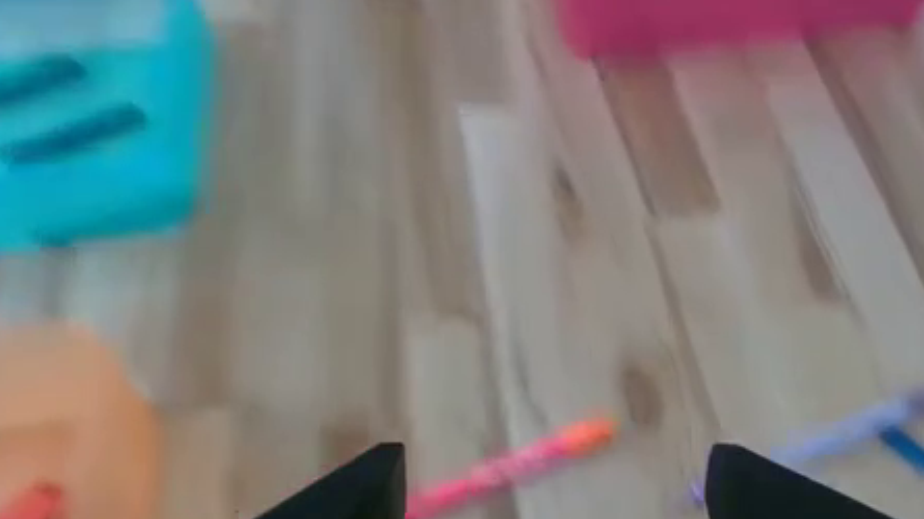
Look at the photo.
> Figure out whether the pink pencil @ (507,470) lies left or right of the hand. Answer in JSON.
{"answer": "left"}
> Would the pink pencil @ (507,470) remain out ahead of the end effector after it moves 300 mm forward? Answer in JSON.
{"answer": false}
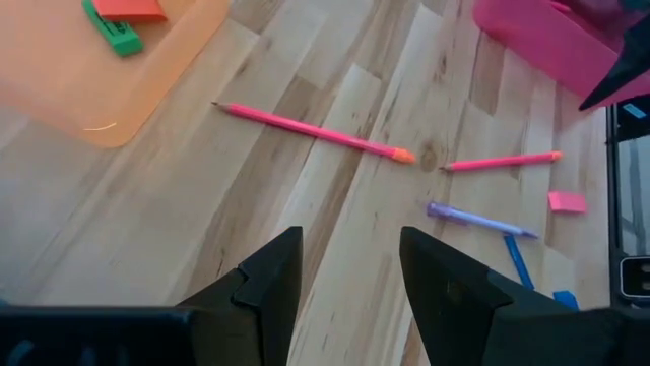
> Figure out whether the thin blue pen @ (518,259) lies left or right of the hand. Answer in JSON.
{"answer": "right"}
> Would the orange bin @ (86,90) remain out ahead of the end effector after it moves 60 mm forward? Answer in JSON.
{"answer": true}
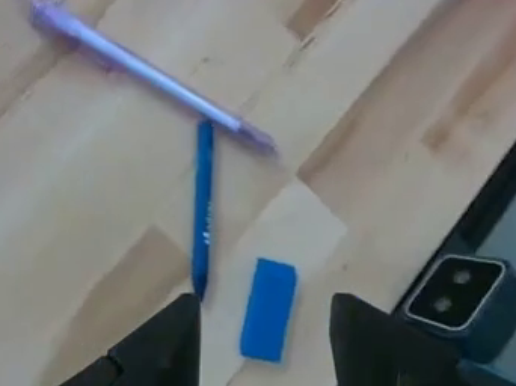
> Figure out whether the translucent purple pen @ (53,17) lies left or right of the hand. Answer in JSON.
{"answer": "left"}
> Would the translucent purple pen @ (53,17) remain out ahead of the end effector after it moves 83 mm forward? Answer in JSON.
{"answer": true}
